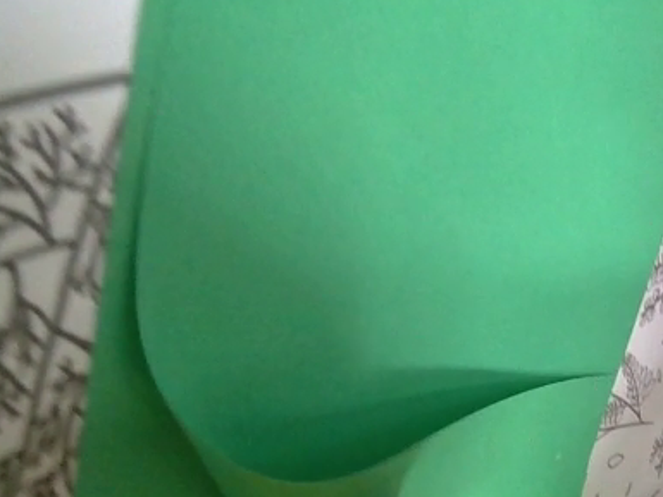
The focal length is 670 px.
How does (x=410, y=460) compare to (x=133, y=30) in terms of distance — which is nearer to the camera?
(x=133, y=30)

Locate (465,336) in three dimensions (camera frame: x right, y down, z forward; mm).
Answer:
(18, 12, 90)

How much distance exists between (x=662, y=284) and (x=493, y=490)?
0.055 meters

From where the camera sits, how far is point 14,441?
0.189 ft

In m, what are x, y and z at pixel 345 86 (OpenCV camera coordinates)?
(0.001, -0.016, 0.069)

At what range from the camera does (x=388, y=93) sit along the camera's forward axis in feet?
0.238

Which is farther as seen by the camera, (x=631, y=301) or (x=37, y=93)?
(x=631, y=301)

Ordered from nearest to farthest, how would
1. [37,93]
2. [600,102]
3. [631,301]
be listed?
[37,93], [600,102], [631,301]

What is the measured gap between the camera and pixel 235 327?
2.66 inches

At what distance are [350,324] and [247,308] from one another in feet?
0.046

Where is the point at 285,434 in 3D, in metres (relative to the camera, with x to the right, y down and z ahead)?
(-0.005, 0.021, 0.075)

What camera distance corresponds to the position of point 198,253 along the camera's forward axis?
64 millimetres

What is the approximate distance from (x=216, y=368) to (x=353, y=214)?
0.072ft

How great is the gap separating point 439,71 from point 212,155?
29 mm

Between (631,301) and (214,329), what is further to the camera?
(631,301)

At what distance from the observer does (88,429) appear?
0.201 feet

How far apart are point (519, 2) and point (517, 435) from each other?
0.206 ft

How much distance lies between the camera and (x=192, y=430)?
6.6cm

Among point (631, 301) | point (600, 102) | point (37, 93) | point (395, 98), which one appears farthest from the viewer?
point (631, 301)

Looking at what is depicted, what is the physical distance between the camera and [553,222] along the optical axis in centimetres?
9.6

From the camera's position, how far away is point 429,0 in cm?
7.3

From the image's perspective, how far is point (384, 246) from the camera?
0.077 metres
